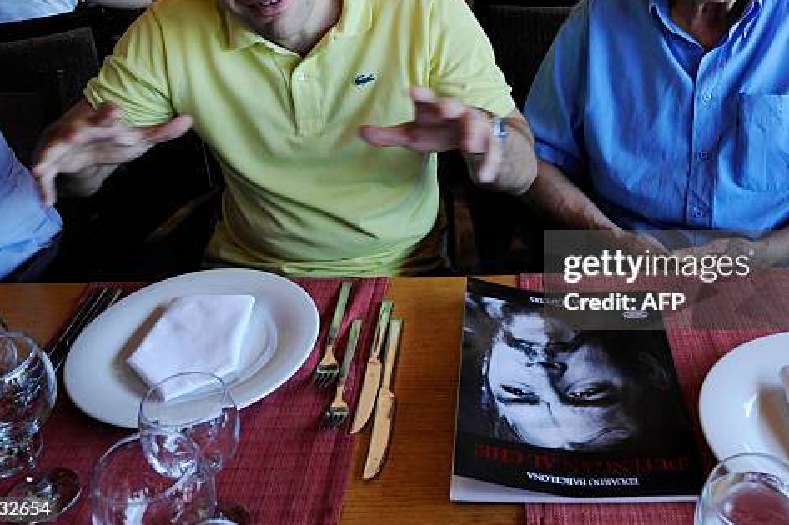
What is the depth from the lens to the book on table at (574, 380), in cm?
97.0
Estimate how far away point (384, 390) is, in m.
0.969
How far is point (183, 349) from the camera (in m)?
1.091
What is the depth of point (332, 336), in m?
1.073
